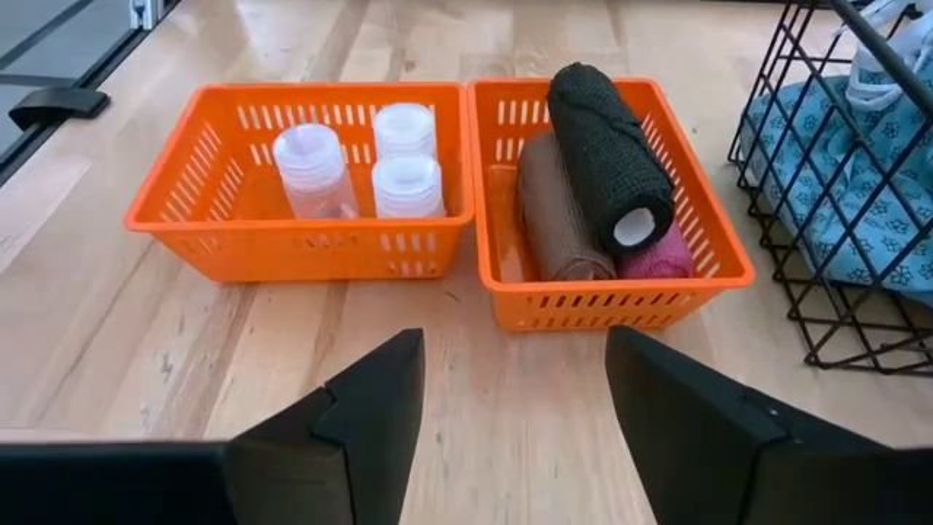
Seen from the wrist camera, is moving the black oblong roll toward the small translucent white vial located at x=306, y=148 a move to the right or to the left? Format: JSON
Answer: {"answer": "left"}
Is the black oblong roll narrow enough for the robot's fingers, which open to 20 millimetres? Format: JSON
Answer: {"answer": false}
